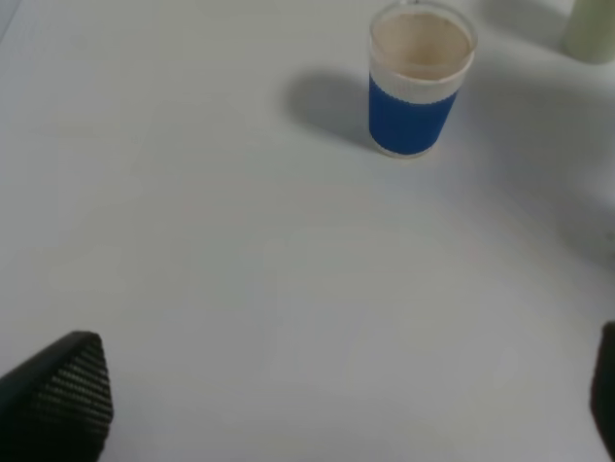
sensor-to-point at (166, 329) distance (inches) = 13.4
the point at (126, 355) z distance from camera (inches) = 4.2
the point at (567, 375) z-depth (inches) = 4.2
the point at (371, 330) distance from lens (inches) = 13.5
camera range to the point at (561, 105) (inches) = 18.1
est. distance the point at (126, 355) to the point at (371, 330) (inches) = 9.8
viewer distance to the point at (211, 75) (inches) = 18.5
